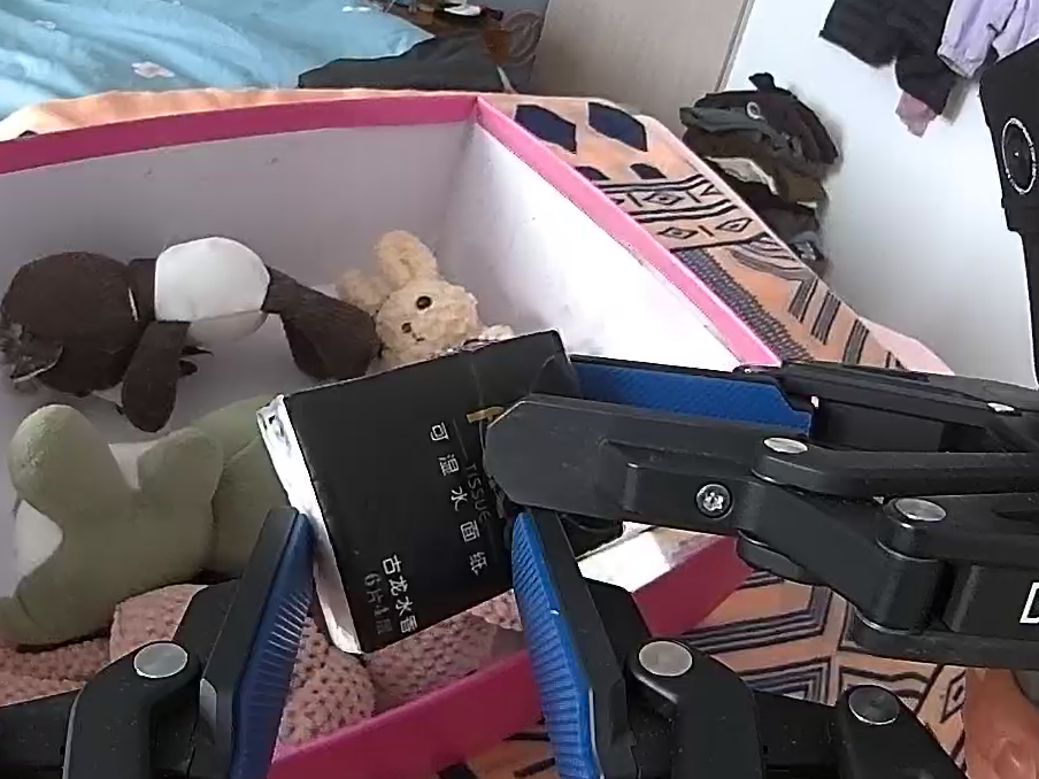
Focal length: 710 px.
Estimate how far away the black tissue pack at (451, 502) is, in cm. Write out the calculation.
Real size: about 4.5 cm
Opposite edges: (406, 365), (484, 601)
Apparent size = sqrt((484 - 406)^2 + (601 - 365)^2) = 249 px
Depth = focal length * real size / apparent size = 710 * 4.5 / 249 = 12.8 cm
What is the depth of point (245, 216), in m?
0.309
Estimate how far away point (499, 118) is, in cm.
31.6
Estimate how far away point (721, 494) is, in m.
0.094
